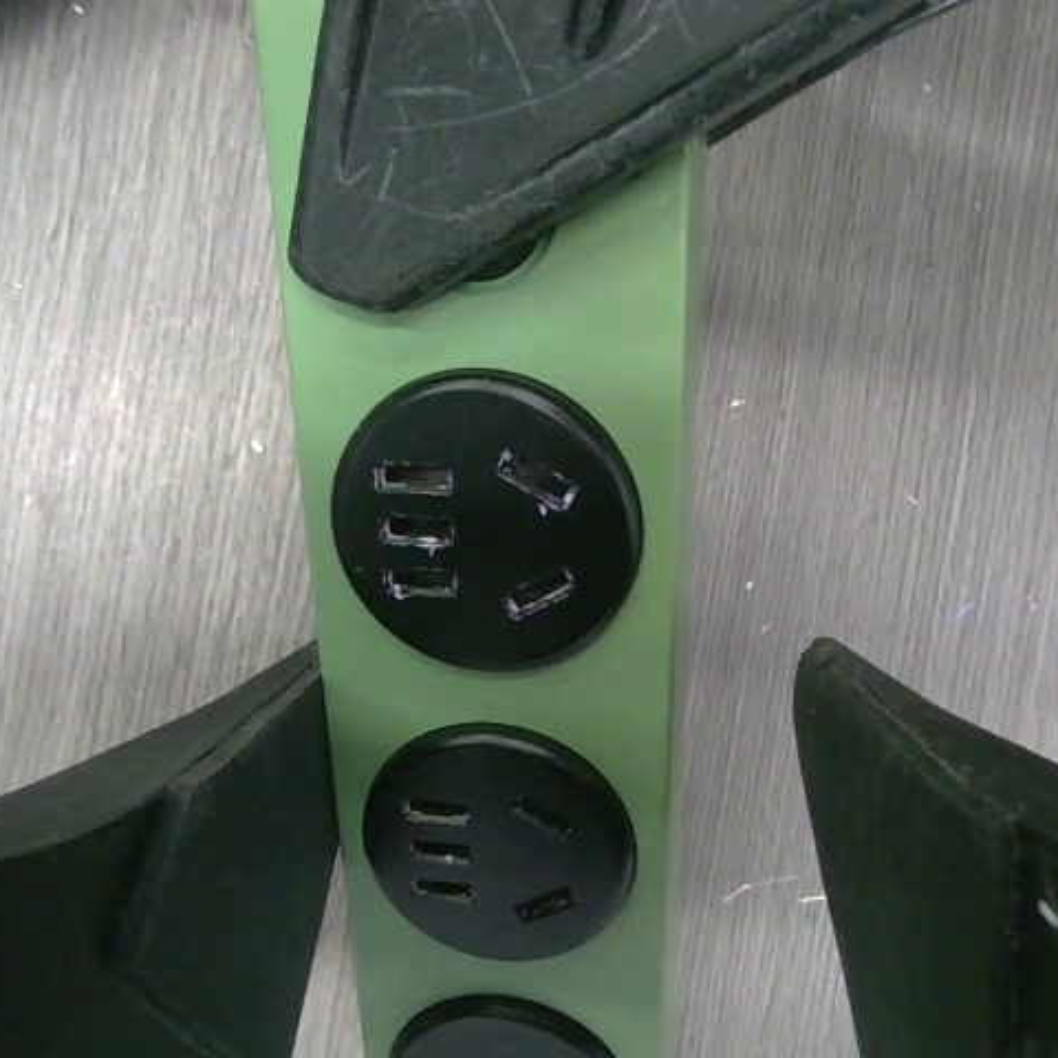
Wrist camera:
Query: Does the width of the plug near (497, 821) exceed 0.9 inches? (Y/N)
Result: Y
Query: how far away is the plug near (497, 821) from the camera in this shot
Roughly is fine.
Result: It's about 0.12 meters away.
